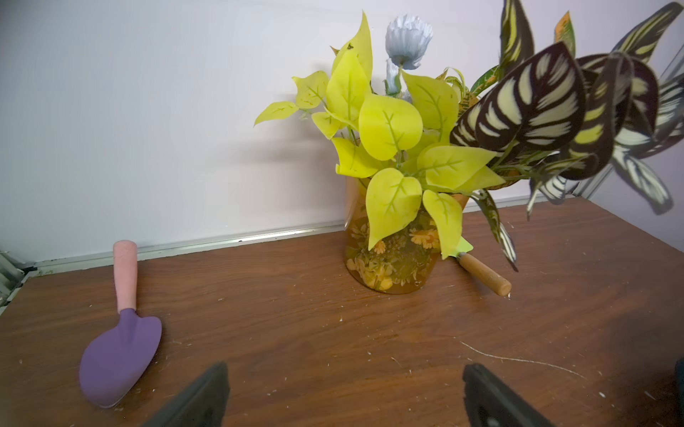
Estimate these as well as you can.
Distance from the claw tips to the pink handle seen at x=125, y=278 is estimated at 14 inches.
